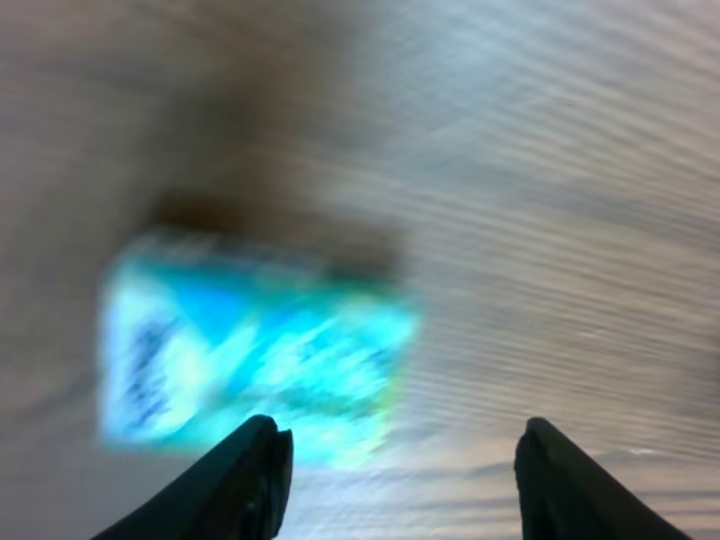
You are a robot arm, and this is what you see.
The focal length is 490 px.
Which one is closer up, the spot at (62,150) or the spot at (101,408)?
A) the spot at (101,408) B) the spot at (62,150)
B

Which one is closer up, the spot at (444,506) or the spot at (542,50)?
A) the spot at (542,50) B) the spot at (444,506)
A

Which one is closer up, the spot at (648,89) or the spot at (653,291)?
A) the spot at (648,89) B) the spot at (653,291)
A

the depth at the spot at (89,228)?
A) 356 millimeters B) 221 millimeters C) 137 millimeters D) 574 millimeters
C

